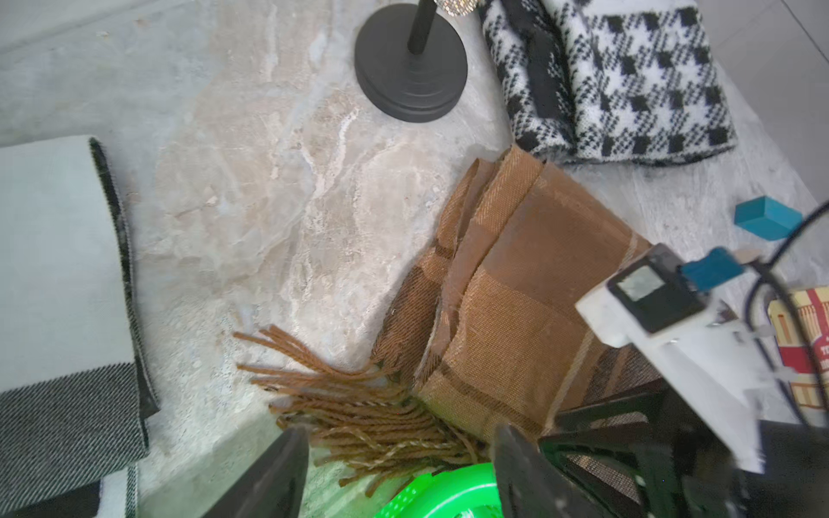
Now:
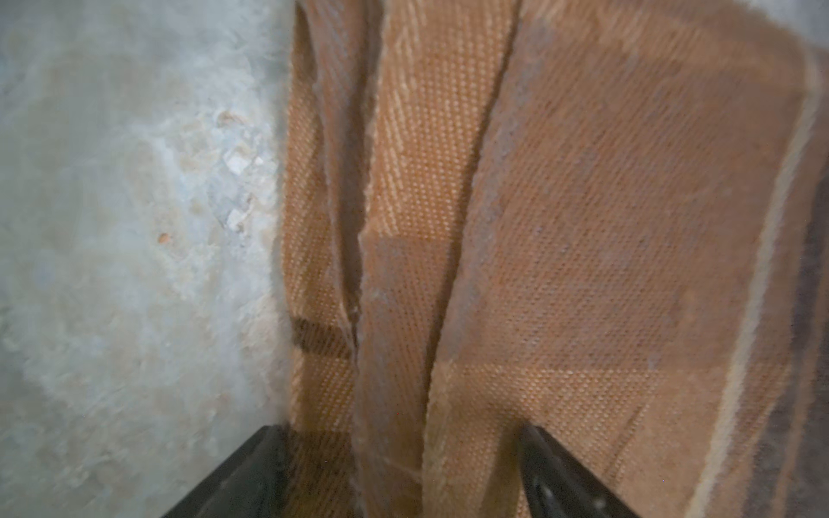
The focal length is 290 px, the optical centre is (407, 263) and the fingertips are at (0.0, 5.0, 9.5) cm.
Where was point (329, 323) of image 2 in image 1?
[445, 246]
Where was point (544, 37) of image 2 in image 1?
[538, 190]
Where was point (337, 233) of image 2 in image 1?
[462, 217]
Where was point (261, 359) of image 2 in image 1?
[417, 249]
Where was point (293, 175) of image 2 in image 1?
[450, 199]
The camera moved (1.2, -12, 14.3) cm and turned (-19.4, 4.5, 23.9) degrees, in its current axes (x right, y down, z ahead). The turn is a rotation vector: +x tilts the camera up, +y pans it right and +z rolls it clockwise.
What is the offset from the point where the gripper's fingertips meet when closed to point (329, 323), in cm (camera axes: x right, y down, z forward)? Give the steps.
Match in image 1: (445, 246)
Lens distortion: small
Without the rotation = (445, 246) rotated by (19.4, -4.5, -23.9) degrees = (392, 134)
Disparity in y = 134 - 323 = -189 px
Pixels from centre = 134 - 263 = -129 px
Depth = (focal length * move down - pixels from centre * move ahead) / disparity = (290 * (-12) - (-129) * 14.3) / (-189) = (-3480 - (-1844.7)) / (-189) = -1635.3 / (-189) = 8.7 cm
Right of the camera = (x - centre x) * depth / focal length = (329 - 407) * 8.7 / 290 = -2.3 cm
Down from the camera = (y - centre y) * depth / focal length = (323 - 263) * 8.7 / 290 = 1.8 cm
Offset = (right, down, depth) - fingertips = (-2.3, 1.8, 8.7) - (0.0, 5.0, 9.5) = (-2.3, -3.2, -0.8) cm
Would closing now pinch that exact spot? no
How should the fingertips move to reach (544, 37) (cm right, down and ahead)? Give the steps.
Match in image 1: (538, 190)
Lens distortion: small, but non-square pixels can throw off triangulation
Depth ~ 8.2 cm
Right of the camera ~ 3.9 cm
Down from the camera ~ -6.0 cm
Offset = (right, down, depth) - fingertips = (3.9, -6.0, 8.2) - (0.0, 5.0, 9.5) = (3.9, -11.0, -1.3) cm
Would closing now pinch that exact spot? no
